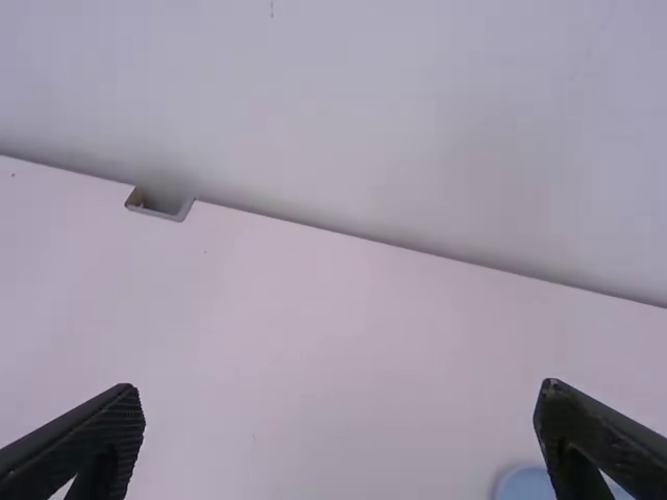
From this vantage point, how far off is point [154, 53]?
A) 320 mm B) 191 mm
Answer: A) 320 mm
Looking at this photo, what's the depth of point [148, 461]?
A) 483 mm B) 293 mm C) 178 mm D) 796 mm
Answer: B) 293 mm
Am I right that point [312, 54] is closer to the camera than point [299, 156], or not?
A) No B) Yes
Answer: B) Yes
